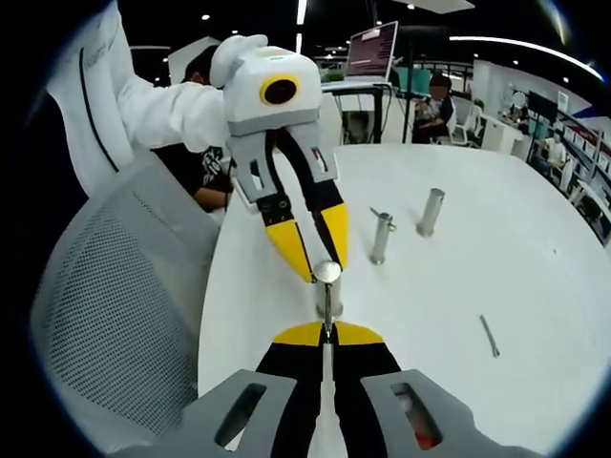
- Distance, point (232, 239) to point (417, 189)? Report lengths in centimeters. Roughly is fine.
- About 32 centimeters, straight-line.
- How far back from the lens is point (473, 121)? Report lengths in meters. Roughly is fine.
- The camera is 1.92 meters from point (473, 121).
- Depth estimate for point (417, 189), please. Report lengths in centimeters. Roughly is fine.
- About 33 centimeters from the camera.
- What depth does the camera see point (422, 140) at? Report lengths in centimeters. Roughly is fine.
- 189 centimeters or so.
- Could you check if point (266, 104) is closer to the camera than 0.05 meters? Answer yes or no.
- No
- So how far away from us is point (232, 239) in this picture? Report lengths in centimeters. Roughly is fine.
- Roughly 27 centimeters from the viewpoint.
